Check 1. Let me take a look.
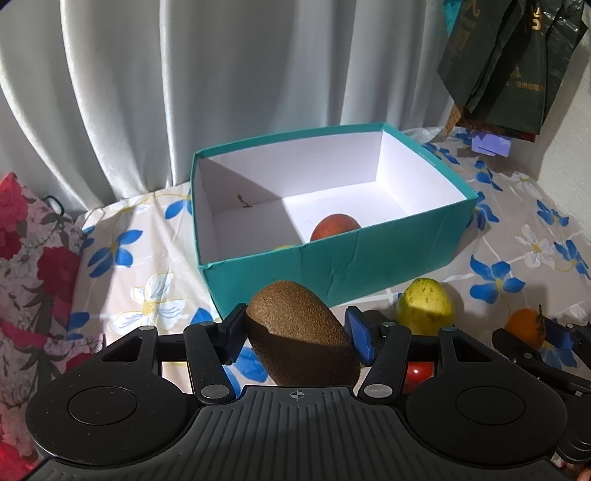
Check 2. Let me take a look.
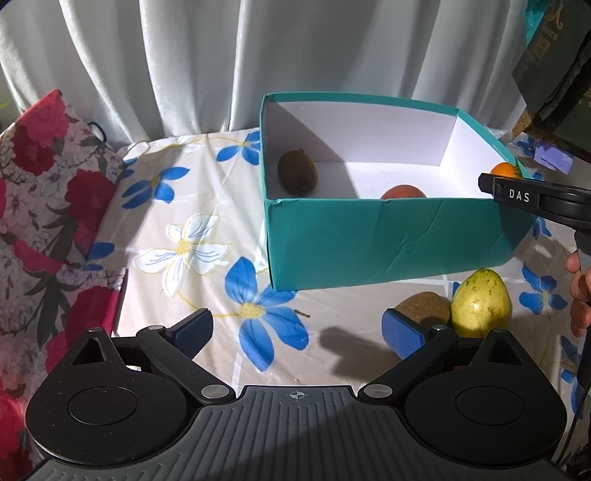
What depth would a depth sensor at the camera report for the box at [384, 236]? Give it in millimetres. 201
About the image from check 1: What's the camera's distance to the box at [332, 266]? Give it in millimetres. 234
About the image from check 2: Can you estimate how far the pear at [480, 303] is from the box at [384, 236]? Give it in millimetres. 102
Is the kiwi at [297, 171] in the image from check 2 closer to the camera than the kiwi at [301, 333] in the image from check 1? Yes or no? No
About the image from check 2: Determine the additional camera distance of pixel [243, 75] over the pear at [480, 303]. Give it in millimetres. 178
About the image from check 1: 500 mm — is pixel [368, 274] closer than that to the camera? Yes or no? Yes
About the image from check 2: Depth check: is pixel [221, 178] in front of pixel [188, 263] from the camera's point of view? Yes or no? No
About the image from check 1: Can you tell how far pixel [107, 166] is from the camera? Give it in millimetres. 386
